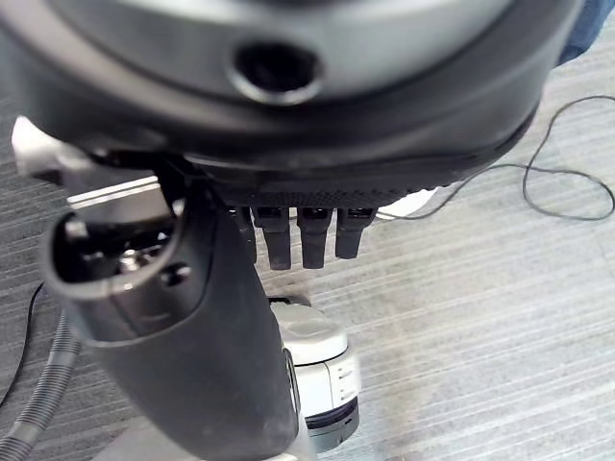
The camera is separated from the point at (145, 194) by 0.06 metres.
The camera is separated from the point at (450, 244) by 0.63 metres.
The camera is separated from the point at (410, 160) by 0.07 metres.
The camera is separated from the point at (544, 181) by 0.63 metres.
